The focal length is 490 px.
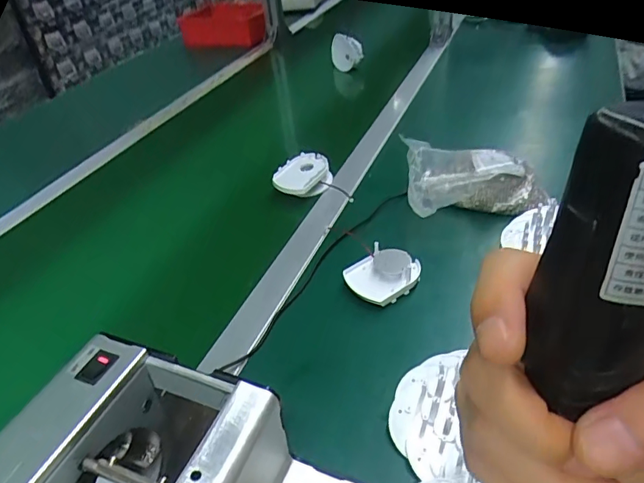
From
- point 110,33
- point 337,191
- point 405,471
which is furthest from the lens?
point 110,33

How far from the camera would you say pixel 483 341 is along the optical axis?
145 mm

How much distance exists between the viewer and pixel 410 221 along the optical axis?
584 millimetres

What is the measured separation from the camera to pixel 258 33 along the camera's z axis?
51.66 inches

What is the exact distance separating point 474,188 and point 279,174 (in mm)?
268

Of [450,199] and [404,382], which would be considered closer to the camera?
[404,382]

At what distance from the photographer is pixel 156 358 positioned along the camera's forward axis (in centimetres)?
27.9

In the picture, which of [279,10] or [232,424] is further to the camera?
[279,10]

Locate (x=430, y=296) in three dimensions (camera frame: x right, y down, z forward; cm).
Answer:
(11.6, 5.9, 52.2)

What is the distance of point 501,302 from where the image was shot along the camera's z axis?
147 millimetres

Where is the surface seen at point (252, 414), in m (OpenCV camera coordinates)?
(-0.035, 0.086, 0.244)

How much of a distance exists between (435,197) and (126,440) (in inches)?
17.53

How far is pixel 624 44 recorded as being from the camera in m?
1.200

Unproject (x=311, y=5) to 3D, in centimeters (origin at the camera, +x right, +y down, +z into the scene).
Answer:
(-3.5, -78.3, 162.1)

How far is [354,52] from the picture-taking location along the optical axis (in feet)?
3.598

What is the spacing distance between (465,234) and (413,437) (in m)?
0.294

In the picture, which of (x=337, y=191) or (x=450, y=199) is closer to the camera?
(x=450, y=199)

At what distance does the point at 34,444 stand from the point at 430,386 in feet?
0.925

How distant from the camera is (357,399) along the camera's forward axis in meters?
0.409

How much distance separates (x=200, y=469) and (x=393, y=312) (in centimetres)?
30.1

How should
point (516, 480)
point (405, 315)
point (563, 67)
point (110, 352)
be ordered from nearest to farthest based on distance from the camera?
point (516, 480) → point (110, 352) → point (405, 315) → point (563, 67)

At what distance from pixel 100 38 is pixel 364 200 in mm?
2226

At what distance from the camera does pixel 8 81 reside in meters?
2.053
